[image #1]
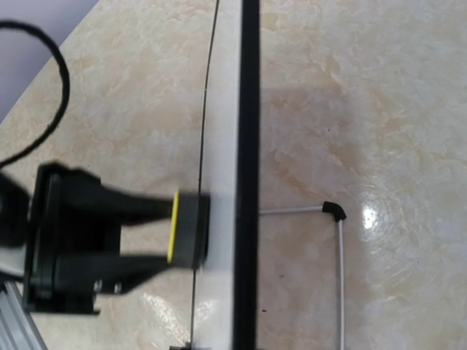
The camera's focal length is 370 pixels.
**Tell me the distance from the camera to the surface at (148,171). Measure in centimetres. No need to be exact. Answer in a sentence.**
The distance from the camera to the surface at (148,171) is 45 centimeters.

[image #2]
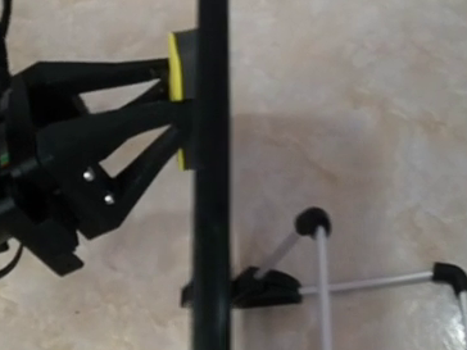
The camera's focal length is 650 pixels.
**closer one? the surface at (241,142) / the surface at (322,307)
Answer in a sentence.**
Depth-wise, of the surface at (241,142) and the surface at (322,307), the nearer is the surface at (322,307).

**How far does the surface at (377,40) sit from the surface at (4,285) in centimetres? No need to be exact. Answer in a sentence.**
The direct distance between the surface at (4,285) and the surface at (377,40) works out to 33 centimeters.

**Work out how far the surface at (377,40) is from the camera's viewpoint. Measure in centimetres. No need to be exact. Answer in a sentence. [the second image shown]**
The distance from the camera to the surface at (377,40) comes out to 45 centimeters.

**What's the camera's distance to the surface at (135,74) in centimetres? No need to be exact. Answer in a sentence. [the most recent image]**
The z-distance from the camera to the surface at (135,74) is 32 centimeters.

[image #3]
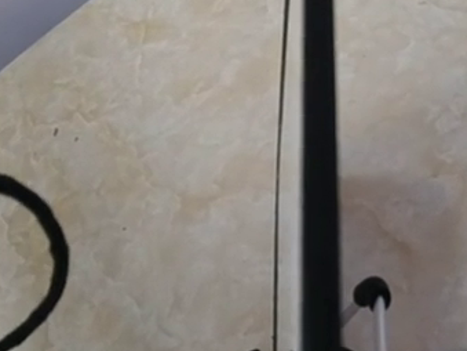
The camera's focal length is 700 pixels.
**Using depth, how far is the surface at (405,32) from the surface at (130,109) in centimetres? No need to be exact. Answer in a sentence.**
Taking depth into account, the surface at (405,32) and the surface at (130,109) are 23 centimeters apart.

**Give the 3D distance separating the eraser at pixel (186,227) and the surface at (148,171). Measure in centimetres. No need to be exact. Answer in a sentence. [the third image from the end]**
In the real scene, the eraser at pixel (186,227) and the surface at (148,171) are separated by 27 centimeters, point to point.

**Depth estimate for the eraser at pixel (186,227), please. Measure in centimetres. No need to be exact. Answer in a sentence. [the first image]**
The depth of the eraser at pixel (186,227) is 20 centimeters.

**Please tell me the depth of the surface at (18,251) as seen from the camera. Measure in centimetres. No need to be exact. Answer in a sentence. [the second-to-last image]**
The z-distance from the camera to the surface at (18,251) is 46 centimeters.

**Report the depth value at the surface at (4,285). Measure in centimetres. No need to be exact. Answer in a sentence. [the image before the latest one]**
The range from the camera to the surface at (4,285) is 48 centimeters.

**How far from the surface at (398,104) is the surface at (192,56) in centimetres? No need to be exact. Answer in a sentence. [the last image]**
A straight line from the surface at (192,56) to the surface at (398,104) would be 19 centimeters long.

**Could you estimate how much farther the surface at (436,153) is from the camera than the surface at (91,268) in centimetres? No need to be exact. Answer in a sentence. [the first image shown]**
The distance from the camera to the surface at (436,153) minus the distance to the surface at (91,268) comes out to 13 centimeters.

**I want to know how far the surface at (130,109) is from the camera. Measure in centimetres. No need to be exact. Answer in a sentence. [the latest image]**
Along the camera's viewing axis, the surface at (130,109) is 57 centimeters out.

